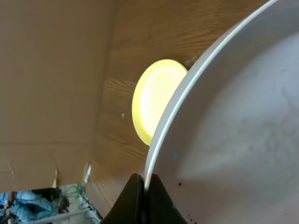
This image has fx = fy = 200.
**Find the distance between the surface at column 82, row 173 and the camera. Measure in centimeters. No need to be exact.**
70 centimeters

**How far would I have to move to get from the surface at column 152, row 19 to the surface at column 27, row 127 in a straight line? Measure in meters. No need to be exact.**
0.45 meters

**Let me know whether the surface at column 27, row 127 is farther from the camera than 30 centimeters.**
yes

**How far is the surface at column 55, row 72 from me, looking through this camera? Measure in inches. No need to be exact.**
23 inches

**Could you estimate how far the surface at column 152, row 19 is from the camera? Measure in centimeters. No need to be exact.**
51 centimeters

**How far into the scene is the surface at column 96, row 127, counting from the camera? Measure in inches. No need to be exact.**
27 inches

